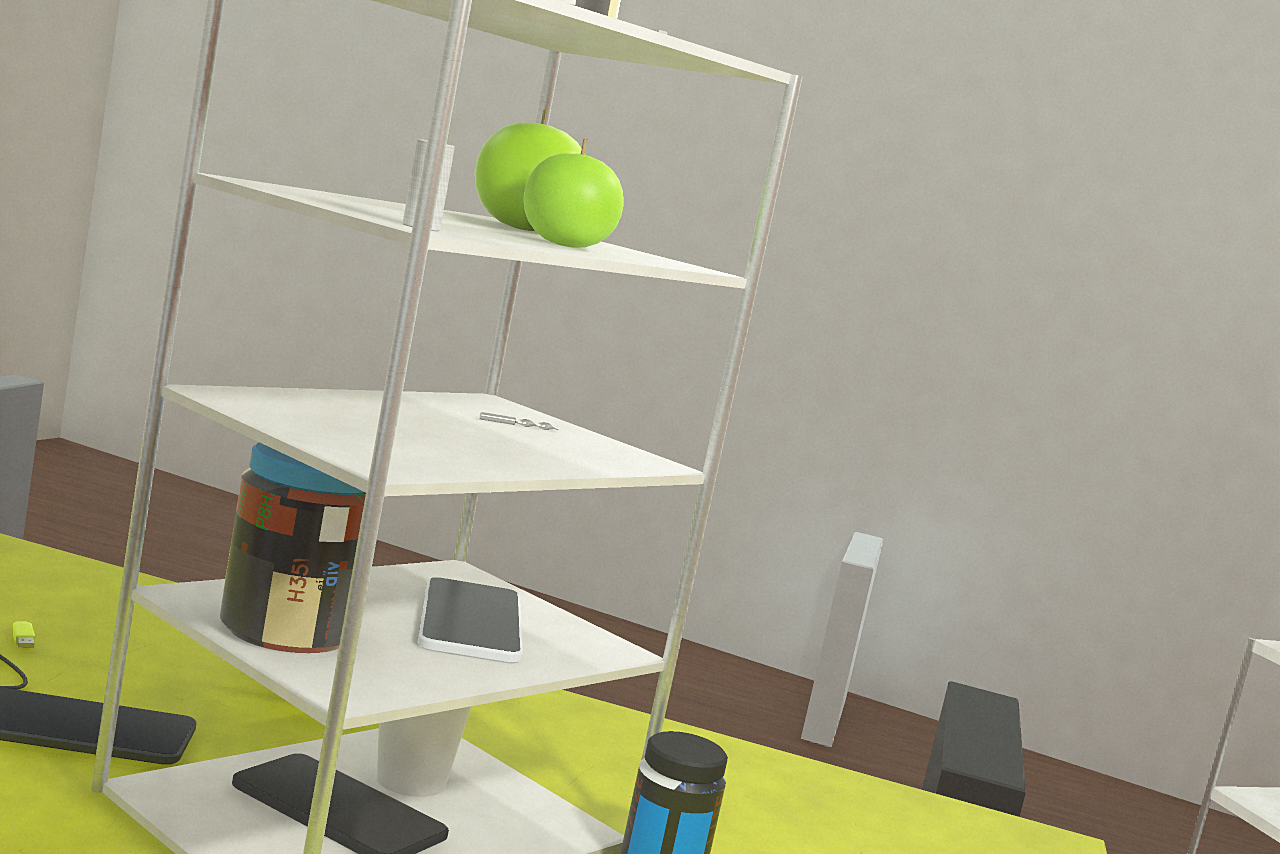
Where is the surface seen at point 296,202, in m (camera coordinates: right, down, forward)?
(-0.200, -0.131, 0.864)

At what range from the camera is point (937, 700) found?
408.5 centimetres

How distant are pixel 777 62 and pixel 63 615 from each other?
3.163 metres

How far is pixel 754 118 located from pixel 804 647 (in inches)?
58.91

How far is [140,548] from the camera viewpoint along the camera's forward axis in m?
0.977

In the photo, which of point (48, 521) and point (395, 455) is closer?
point (395, 455)

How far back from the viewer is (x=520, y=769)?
118.0cm

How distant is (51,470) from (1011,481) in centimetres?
297.9

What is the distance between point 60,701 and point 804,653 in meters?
3.264

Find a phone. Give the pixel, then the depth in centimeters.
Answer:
(350, 808), 102.2 centimeters

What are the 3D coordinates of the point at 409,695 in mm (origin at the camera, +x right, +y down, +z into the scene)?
(-139, 162, 896)

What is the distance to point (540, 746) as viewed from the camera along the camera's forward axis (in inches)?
48.57

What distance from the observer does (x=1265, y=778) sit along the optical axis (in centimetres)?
378.3

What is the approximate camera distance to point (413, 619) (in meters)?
1.035

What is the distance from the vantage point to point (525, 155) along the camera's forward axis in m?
1.006

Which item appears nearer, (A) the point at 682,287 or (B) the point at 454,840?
(B) the point at 454,840

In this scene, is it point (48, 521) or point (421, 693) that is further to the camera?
point (48, 521)

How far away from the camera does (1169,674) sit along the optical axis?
3.850m
